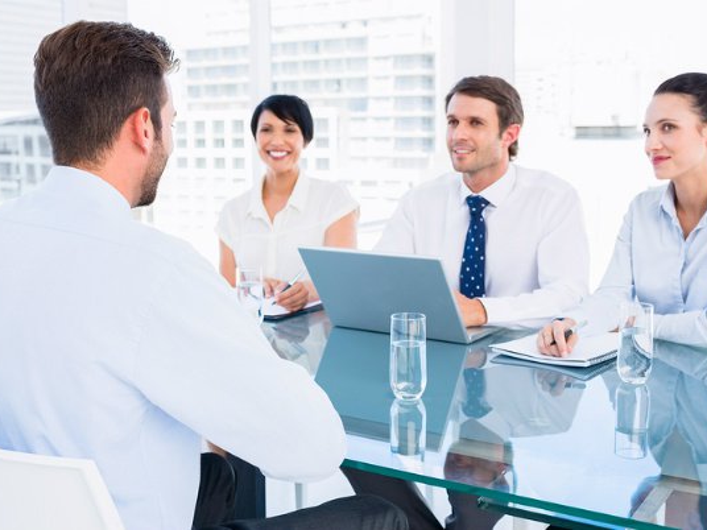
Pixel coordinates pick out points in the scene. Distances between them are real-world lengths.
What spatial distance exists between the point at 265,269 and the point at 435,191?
765 mm

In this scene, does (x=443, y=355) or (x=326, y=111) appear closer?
(x=443, y=355)

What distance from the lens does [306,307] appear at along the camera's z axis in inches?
103

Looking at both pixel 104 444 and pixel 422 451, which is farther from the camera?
pixel 422 451

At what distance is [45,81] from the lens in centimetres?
136

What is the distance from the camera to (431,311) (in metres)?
2.07

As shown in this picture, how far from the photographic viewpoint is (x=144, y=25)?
16.8 ft

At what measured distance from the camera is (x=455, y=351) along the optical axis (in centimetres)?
207

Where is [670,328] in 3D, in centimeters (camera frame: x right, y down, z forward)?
(79, 16, 218)

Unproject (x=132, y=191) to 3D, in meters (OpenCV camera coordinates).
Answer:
(-0.35, -0.12, 1.39)

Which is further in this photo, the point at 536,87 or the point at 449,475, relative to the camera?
the point at 536,87

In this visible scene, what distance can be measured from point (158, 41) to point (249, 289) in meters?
0.88

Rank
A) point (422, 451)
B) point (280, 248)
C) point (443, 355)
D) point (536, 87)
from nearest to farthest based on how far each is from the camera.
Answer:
1. point (422, 451)
2. point (443, 355)
3. point (280, 248)
4. point (536, 87)

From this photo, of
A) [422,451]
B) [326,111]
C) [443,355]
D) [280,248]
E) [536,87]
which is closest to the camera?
[422,451]

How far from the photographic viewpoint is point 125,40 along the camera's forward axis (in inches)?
53.6

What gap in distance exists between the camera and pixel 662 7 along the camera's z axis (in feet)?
11.9

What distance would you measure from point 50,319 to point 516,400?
2.94 feet

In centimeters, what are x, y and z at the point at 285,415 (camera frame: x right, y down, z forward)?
(-9, 21, 123)

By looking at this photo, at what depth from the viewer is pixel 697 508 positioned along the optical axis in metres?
1.19

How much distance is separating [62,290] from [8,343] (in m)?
0.11

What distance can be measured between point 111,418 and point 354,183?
367 centimetres

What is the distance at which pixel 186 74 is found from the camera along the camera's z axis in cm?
512

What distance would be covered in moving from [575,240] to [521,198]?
22 centimetres
